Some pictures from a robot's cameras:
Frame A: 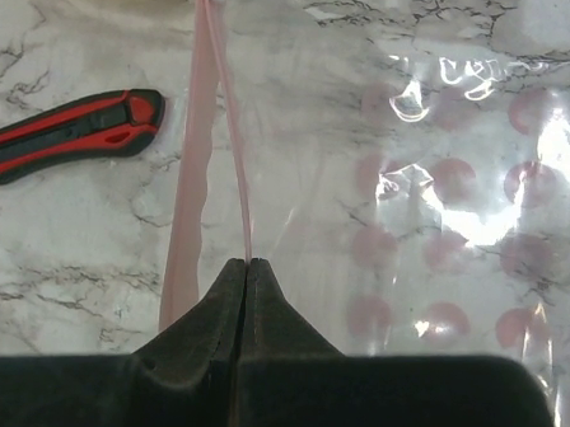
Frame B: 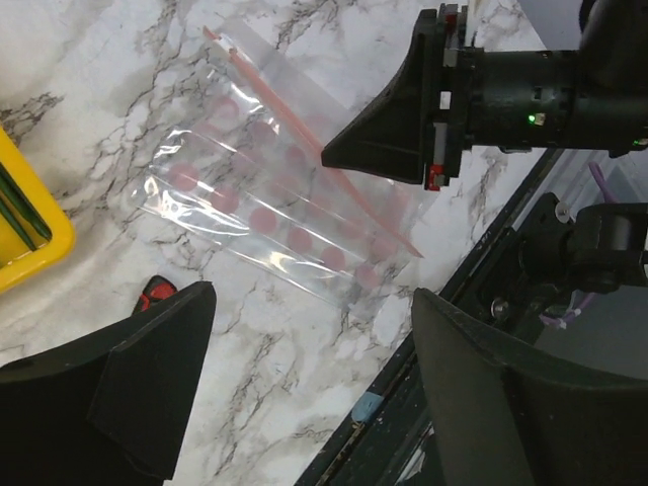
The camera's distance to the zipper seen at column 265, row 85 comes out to 38.6 cm.
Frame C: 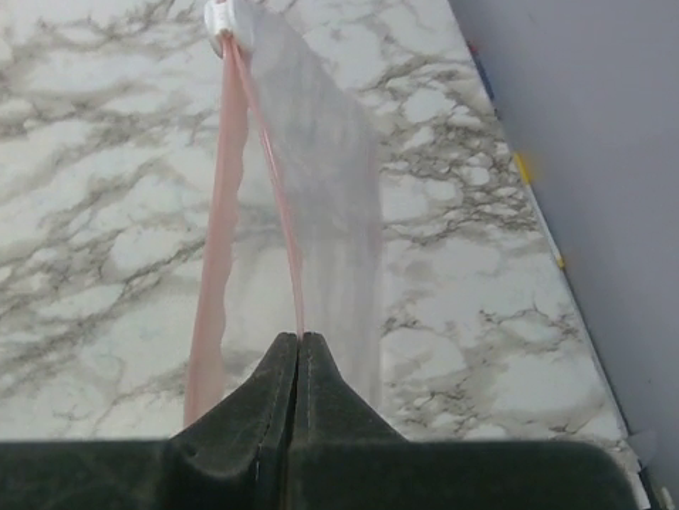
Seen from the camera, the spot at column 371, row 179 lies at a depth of 57.0 cm.
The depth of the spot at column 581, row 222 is 55.4 cm.
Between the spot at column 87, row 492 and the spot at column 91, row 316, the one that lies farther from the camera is the spot at column 91, row 316.
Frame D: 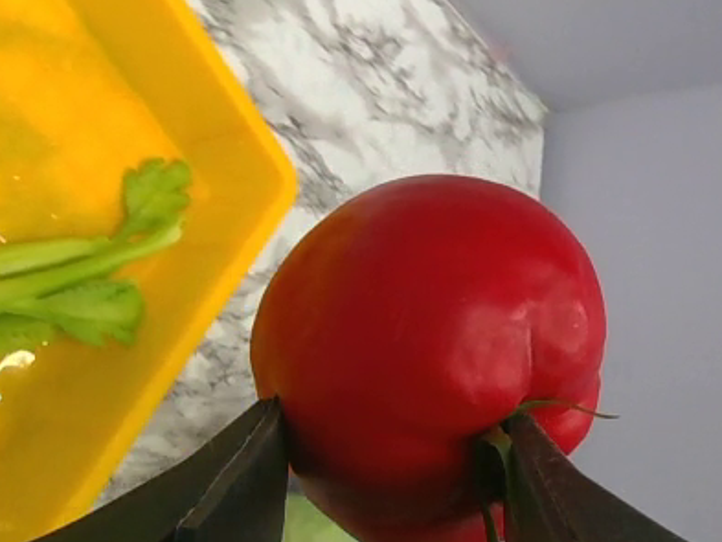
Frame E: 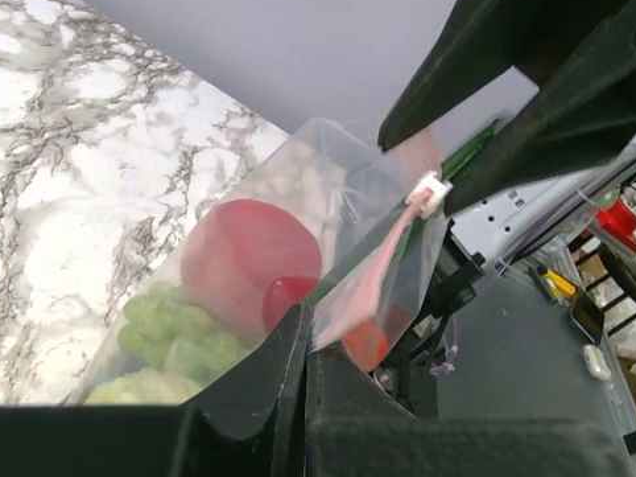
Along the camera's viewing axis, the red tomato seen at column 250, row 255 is 27.7 cm out.
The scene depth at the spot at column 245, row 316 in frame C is 50.6 cm.
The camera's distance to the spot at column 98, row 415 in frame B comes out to 7.5 cm.
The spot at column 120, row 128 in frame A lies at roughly 29.4 cm from the camera.
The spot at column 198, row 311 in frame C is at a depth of 49.7 cm.
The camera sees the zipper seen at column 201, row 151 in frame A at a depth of 30.4 cm.
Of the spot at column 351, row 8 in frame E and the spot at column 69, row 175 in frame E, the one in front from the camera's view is the spot at column 69, row 175 in frame E.
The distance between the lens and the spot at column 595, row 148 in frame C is 51.4 cm.
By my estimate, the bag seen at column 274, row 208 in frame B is 37.9 cm from the camera.
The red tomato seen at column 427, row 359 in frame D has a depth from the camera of 12.0 cm.
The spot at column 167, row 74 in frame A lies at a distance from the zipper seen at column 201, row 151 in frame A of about 5.4 cm.
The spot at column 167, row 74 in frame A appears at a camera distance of 30.8 cm.
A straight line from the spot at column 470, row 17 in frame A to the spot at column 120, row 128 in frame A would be 21.1 cm long.
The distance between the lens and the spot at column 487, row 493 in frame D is 12.9 cm.
